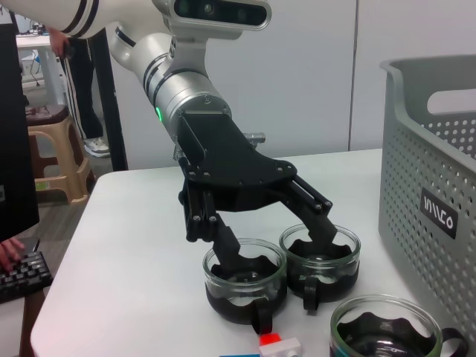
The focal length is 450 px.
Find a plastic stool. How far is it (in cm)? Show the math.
Pixel: (50, 122)
Edges: (54, 105), (67, 197)
Size in pixels = sqrt((67 - 54)**2 + (197 - 105)**2) = 93 px
Physical size ~ 50.5 cm
Depth = focal length * physical size / size in pixels = 450 * 50.5 / 93 = 244.4 cm
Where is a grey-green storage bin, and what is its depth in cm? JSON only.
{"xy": [427, 221], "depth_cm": 37.2}
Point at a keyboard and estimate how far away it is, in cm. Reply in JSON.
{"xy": [30, 275], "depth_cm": 80.7}
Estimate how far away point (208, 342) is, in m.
0.38
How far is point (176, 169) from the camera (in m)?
0.75
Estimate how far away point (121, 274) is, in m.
0.48
